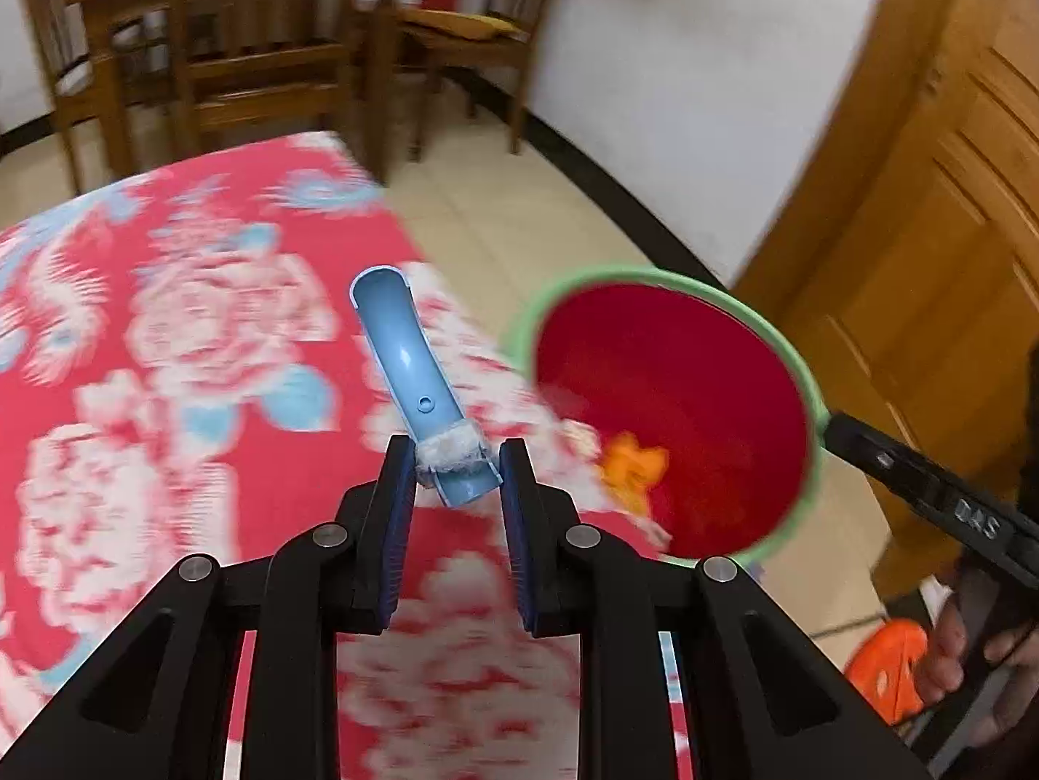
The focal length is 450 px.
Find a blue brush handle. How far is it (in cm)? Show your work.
Pixel: (401, 357)
Endpoints: (358, 276), (474, 500)
Size in pixels = sqrt((474 - 358)**2 + (500 - 276)**2) = 252 px
Actual size ~ 7.5 cm
Distance from the camera = focal length * actual size / size in pixels = 450 * 7.5 / 252 = 13.4 cm
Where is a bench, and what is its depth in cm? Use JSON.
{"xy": [109, 381], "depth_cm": 17.7}
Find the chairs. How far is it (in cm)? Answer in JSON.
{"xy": [269, 17], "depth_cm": 64.3}
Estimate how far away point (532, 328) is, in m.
0.281
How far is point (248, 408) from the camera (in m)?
0.187
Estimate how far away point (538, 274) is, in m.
1.152
